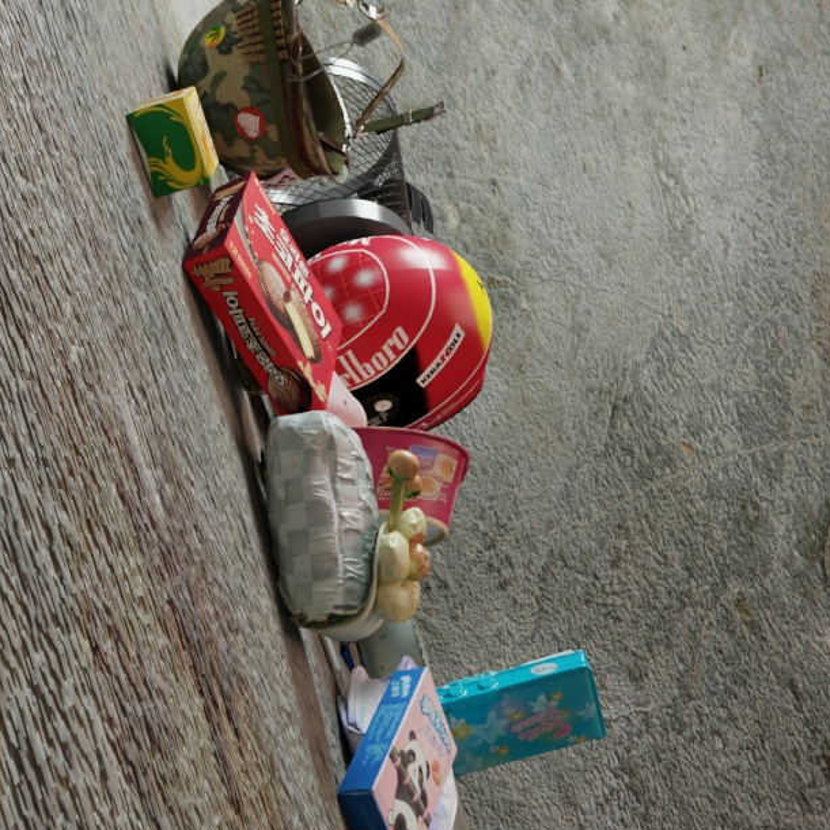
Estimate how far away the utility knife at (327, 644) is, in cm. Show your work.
Edge pixels: (265, 476), (355, 663)
True size across the view ~ 17.7 cm
Size in pixels = sqrt((355 - 265)**2 + (663 - 476)**2) = 208 px
Focal length ~ 1250 px
Depth = focal length * true size / size in pixels = 1250 * 17.7 / 208 = 106.4 cm
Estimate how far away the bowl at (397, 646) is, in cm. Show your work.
Edge pixels: (360, 658), (423, 641)
True size across the view ~ 7.8 cm
Size in pixels = sqrt((423 - 360)**2 + (658 - 641)**2) = 65 px
Depth = focal length * true size / size in pixels = 1250 * 7.8 / 65 = 150.0 cm
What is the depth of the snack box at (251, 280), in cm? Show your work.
Edge pixels: (208, 203), (330, 404)
True size across the view ~ 18.5 cm
Size in pixels = sqrt((330 - 208)**2 + (404 - 203)**2) = 235 px
Depth = focal length * true size / size in pixels = 1250 * 18.5 / 235 = 98.4 cm
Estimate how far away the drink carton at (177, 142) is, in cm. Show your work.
Edge pixels: (158, 97), (189, 189)
True size across the view ~ 7.0 cm
Size in pixels = sqrt((189 - 158)**2 + (189 - 97)**2) = 97 px
Depth = focal length * true size / size in pixels = 1250 * 7.0 / 97 = 90.2 cm
